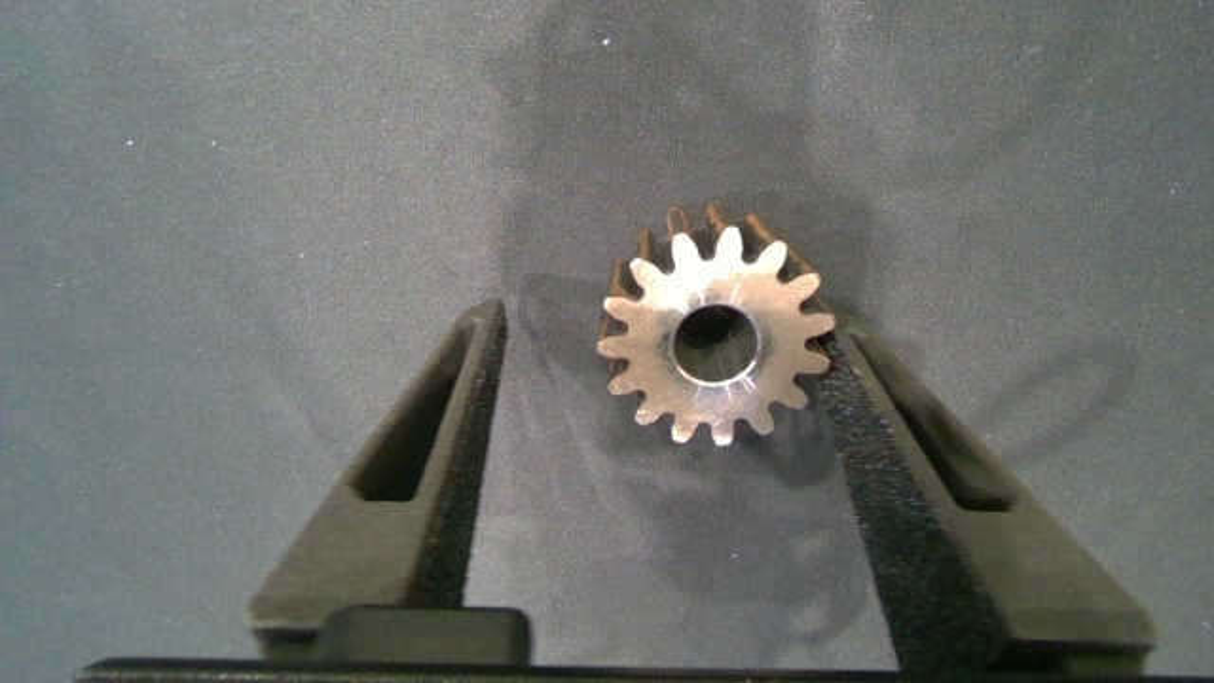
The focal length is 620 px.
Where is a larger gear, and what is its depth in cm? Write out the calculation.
Position in the image: (717, 348)
Edge pixels: (671, 412), (771, 238)
Apparent size = √((771 - 671)² + (412 - 238)²) = 201 px
Actual size ≈ 3.6 cm
Depth = focal length × actual size / apparent size = 620 × 3.6 / 201 = 11.1 cm
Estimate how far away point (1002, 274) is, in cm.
13.0
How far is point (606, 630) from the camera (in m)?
0.173
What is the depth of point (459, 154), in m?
0.126
